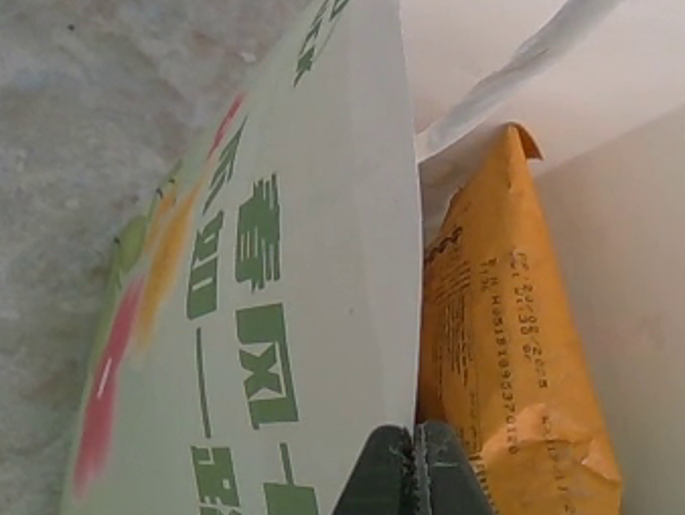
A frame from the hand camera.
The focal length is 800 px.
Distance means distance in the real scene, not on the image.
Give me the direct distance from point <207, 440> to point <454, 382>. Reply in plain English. Point <207, 440> and point <454, 382> are 0.093 m apart.
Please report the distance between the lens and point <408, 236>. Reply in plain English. Point <408, 236> is at a depth of 0.106 m.
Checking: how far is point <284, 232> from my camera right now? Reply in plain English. The estimated depth of point <284, 232> from the camera is 0.132 m.
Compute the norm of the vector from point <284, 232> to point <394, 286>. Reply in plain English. Straight-line distance, point <284, 232> to point <394, 286>: 0.031 m.
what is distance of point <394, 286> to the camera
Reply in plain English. The camera sees point <394, 286> at a depth of 0.106 m.
